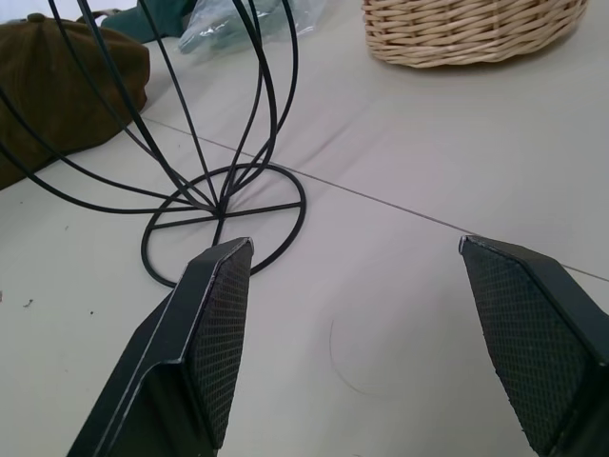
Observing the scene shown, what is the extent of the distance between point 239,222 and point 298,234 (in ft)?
0.158

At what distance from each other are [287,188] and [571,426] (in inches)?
9.16

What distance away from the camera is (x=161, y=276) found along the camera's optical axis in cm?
25.2

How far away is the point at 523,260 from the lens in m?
0.074

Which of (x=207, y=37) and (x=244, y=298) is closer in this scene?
(x=244, y=298)

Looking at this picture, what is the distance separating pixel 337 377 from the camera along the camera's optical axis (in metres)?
0.167

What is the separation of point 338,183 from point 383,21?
175 mm

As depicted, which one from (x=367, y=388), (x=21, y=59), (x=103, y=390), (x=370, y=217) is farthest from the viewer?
(x=21, y=59)

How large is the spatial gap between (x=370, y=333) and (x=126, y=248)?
195 millimetres

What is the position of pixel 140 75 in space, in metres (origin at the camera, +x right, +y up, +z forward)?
(-0.185, 0.179, 0.435)

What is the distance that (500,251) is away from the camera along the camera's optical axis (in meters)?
0.081

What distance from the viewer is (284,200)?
0.271 meters

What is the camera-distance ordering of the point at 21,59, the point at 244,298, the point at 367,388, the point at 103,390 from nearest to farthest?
the point at 103,390 → the point at 244,298 → the point at 367,388 → the point at 21,59

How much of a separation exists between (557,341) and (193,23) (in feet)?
1.845

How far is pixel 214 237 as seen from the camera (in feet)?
0.849

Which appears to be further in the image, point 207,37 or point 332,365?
point 207,37

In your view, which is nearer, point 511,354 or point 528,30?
point 511,354

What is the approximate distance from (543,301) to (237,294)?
60 mm

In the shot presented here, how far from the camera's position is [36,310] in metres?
0.259

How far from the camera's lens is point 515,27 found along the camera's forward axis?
302 millimetres

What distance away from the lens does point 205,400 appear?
0.210 ft

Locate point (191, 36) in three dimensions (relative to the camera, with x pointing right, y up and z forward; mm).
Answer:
(-139, 248, 482)

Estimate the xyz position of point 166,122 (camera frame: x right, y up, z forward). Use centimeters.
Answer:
(-15.3, 12.2, 42.9)
